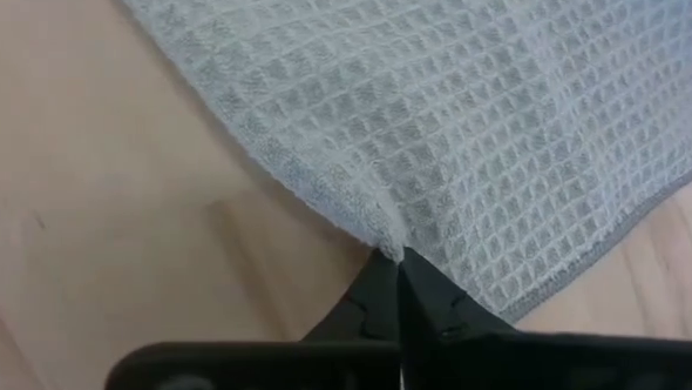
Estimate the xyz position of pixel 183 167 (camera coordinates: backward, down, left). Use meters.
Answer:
(-0.099, -0.007, 0.042)

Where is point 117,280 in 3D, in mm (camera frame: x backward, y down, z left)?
(-93, 21, 56)

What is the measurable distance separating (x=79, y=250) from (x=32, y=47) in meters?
0.049

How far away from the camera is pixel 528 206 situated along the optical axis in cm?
13.1

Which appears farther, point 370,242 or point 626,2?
point 626,2

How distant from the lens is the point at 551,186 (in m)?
0.135

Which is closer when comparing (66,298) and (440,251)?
(66,298)

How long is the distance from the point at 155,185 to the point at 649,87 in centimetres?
18.6

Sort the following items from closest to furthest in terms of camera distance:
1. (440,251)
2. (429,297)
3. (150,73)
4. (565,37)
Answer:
(429,297) < (150,73) < (440,251) < (565,37)

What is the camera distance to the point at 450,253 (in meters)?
0.118

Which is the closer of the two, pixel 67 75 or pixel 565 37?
pixel 67 75

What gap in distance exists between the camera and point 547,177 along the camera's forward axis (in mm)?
134

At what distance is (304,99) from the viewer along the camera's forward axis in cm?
10.7

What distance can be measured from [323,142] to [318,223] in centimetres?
2.3

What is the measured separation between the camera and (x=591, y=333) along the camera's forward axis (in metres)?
0.141

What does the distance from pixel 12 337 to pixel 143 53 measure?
7.3 cm

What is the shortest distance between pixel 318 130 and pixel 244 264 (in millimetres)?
42

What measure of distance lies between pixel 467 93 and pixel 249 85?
0.070 metres

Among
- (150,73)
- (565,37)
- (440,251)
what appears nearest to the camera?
(150,73)

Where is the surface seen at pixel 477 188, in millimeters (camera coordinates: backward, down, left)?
(-124, -2, -43)

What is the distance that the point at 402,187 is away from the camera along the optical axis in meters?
0.115

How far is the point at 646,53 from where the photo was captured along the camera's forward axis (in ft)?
0.503

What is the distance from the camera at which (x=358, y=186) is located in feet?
0.359
